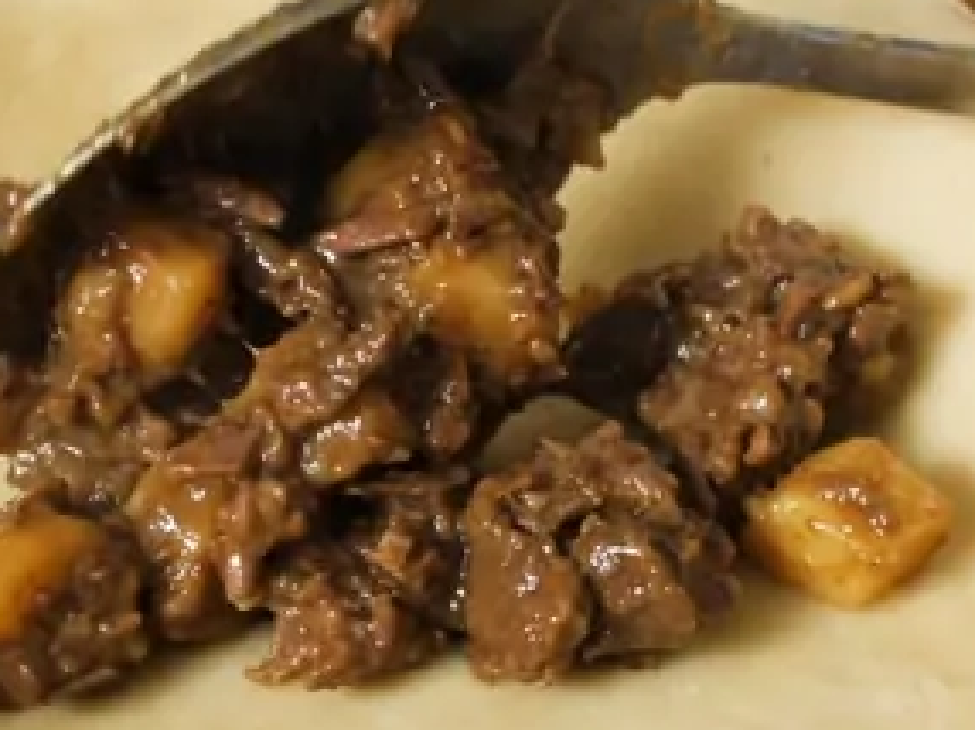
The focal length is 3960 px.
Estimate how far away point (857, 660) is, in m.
0.411
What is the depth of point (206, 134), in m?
0.412
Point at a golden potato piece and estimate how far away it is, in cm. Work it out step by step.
Location: (847, 523)
Edges: (741, 540), (949, 509)
Span in the image = sqrt((949 - 741)^2 + (540 - 509)^2) = 210 px
Physical span ≈ 2.2 cm
Distance from the camera = focal length * physical span / span in the image = 3960 * 2.2 / 210 = 41.5 cm
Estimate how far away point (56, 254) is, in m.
0.413
